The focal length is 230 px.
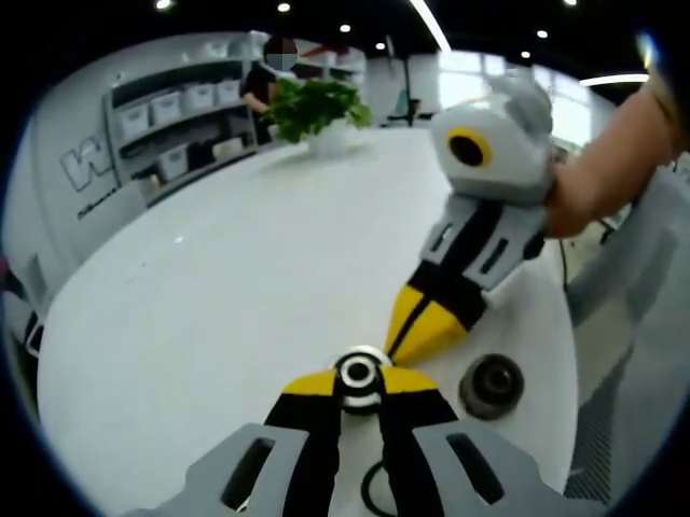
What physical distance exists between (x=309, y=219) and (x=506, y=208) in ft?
0.868

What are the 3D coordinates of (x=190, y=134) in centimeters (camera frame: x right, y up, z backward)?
(-173.8, 139.1, -169.3)

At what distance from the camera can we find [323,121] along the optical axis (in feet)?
1.949

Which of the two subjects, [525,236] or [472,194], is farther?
[472,194]

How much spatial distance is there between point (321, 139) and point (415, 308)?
68.9cm

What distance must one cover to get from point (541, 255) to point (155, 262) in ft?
1.909

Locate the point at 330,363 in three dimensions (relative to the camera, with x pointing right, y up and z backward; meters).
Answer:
(-0.014, -0.061, -0.132)

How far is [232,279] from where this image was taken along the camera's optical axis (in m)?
0.232

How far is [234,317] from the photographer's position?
18.8 cm

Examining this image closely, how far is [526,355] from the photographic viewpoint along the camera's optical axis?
0.126 metres

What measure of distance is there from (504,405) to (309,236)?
0.877 ft

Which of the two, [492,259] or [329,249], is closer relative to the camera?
[492,259]

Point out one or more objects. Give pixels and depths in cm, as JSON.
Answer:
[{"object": "metal wheel", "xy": [358, 374], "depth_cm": 12.4}]

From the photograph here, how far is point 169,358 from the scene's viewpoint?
0.148 m

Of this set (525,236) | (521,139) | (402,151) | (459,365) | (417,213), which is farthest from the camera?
(402,151)

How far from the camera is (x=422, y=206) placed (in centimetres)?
32.9

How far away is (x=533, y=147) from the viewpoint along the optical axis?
8.3cm

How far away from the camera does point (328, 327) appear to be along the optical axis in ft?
0.568
